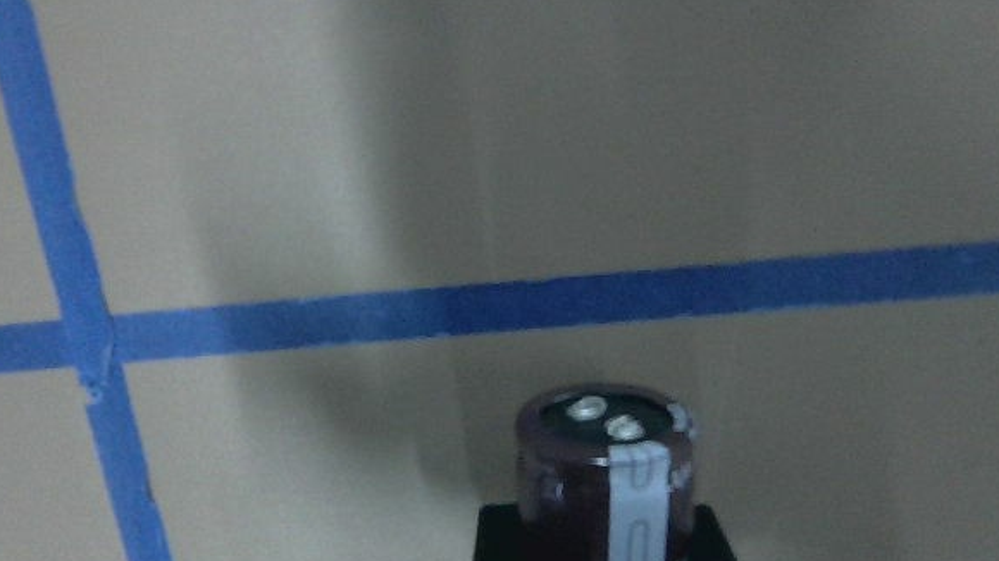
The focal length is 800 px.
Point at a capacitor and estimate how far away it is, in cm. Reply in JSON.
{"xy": [605, 448], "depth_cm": 12.6}
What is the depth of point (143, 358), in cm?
15.8
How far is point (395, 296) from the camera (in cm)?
15.1
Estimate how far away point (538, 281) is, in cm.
14.9
